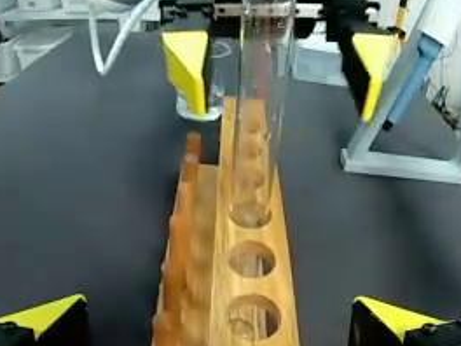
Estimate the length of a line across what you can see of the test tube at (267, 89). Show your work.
True size: about 1.9 cm
Endpoints: (240, 88), (285, 91)
Size in pixels = sqrt((285 - 240)^2 + (91 - 88)^2) = 45 px
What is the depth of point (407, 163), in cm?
37.2
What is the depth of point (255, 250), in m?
0.17
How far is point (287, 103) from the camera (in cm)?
48.7
